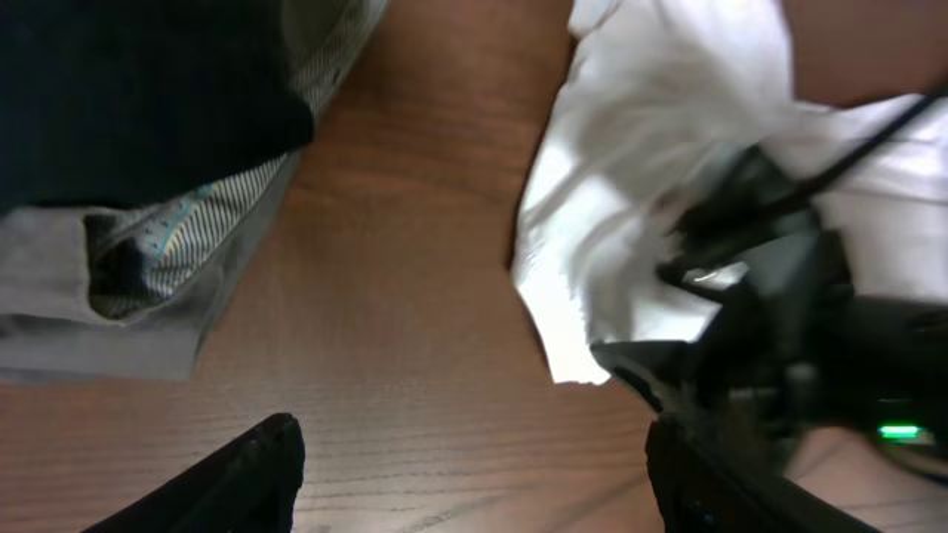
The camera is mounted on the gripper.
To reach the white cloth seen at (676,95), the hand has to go right.
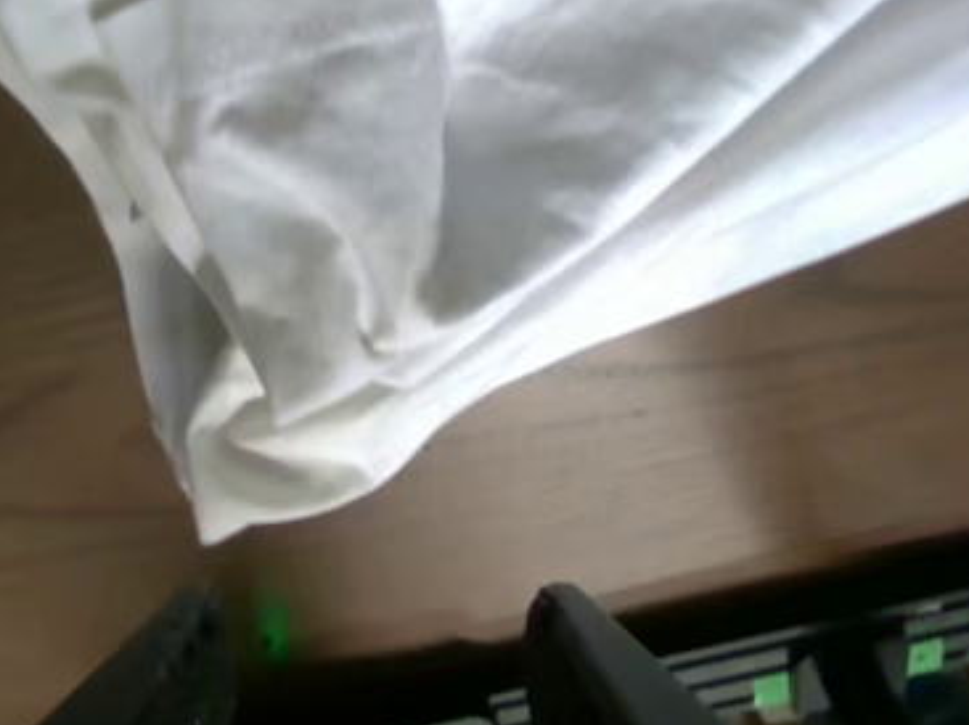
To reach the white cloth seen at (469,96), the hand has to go right.
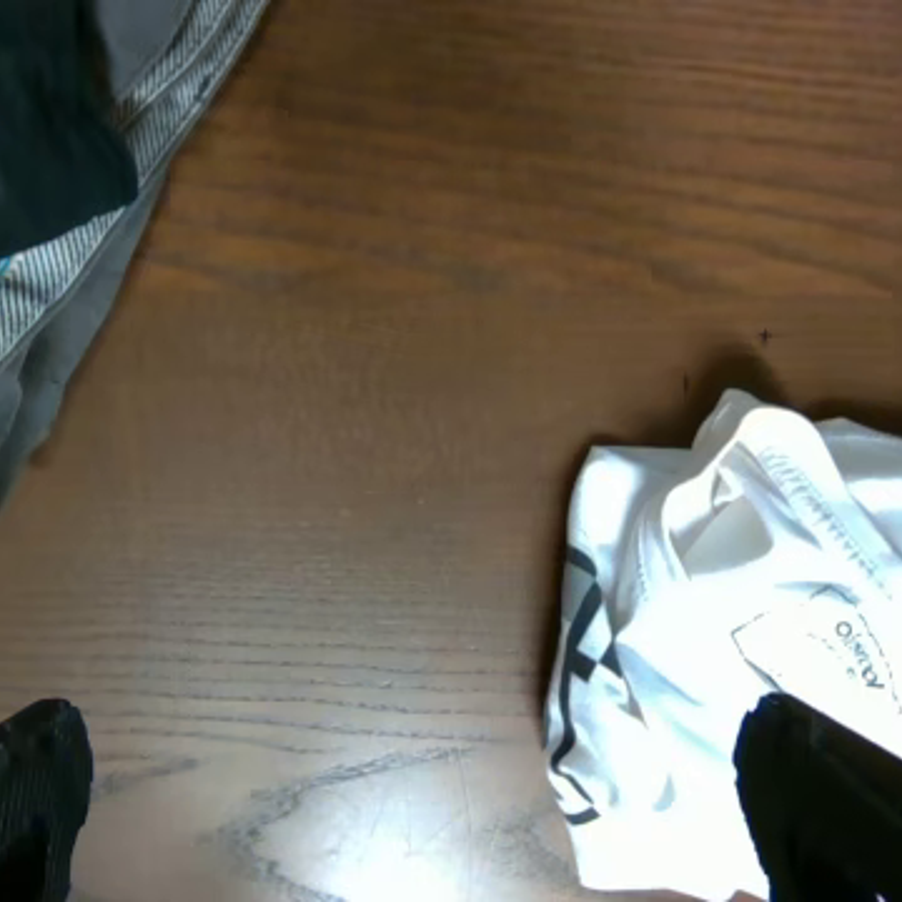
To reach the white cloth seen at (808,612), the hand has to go right.
